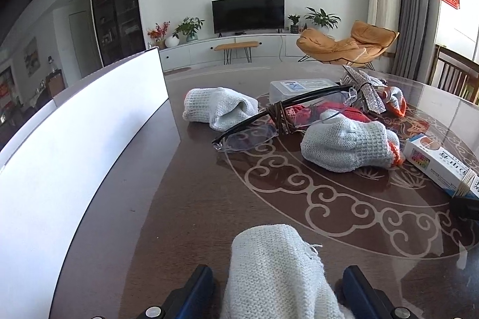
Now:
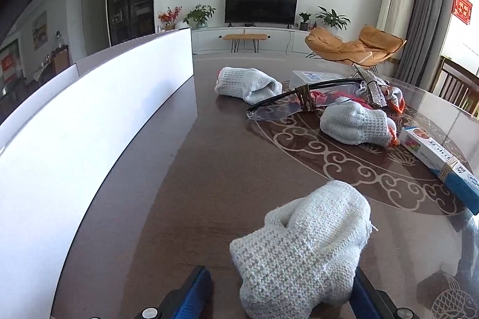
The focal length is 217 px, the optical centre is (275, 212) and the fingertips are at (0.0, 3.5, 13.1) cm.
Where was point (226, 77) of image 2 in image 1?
[192, 102]
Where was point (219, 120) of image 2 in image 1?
[190, 153]
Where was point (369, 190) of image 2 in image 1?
[365, 240]
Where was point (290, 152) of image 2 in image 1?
[263, 194]
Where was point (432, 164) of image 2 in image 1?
[445, 183]
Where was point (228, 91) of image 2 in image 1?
[198, 118]
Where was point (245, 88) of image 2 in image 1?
[211, 113]
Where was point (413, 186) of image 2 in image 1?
[423, 219]
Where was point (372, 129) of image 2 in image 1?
[368, 150]
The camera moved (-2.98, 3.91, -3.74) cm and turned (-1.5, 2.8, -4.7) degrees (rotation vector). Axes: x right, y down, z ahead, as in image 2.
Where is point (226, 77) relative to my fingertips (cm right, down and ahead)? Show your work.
Same point in image 1: (192, 102)
Lens distortion: noticeable, but triangulation still works here
Corrected for the turn = (192, 102) rotated by (1.5, -2.8, 4.7) degrees = (188, 85)
Parallax in x = 188 − 226 = -38 px
Pixels from centre = 188 − 275 = -87 px
Depth = (focal length × move right − pixels from centre × move ahead) / parallax = (217 × (-2.98) − (-87) × (-3.74)) / (-38) = (-646.66 − 325.38) / (-38) = -972.04 / (-38) = 25.6 cm
Right of the camera ≈ -6.9 cm
Down from the camera ≈ -18.9 cm
From the fingertips = (right, down, depth) − fingertips = (-6.9, -18.9, 25.6) − (0.0, 3.5, 13.1) = (-6.9, -22.4, 12.5) cm
Between the fingers? no
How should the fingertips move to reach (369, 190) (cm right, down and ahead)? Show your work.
Same point in image 1: (365, 240)
Lens distortion: small
Corrected for the turn = (365, 240) rotated by (1.5, -2.8, 4.7) degrees = (350, 240)
Parallax in y = 240 − 190 = 50 px
Pixels from centre = 240 − 212 = 28 px
Depth = (focal length × move down − pixels from centre × move ahead) / parallax = (217 × 3.91 − 28 × (-3.74)) / 50 = (848.47 − (-104.72)) / 50 = 953.19 / 50 = 19.1 cm
Right of the camera ≈ 8.8 cm
Down from the camera ≈ -2.1 cm
From the fingertips = (right, down, depth) − fingertips = (8.8, -2.1, 19.1) − (0.0, 3.5, 13.1) = (8.8, -5.6, 6.0) cm
Between the fingers? no
